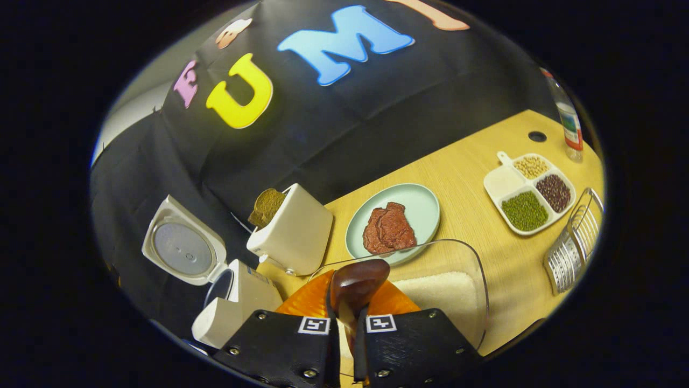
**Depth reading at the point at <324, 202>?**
65.7 centimetres

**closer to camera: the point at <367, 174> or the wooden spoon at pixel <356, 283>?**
the wooden spoon at pixel <356, 283>

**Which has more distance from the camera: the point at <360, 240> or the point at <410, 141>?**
the point at <410, 141>

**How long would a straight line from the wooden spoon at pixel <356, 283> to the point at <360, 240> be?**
29.6 centimetres

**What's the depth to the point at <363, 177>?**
56.1 centimetres

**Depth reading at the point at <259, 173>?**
61.8 centimetres

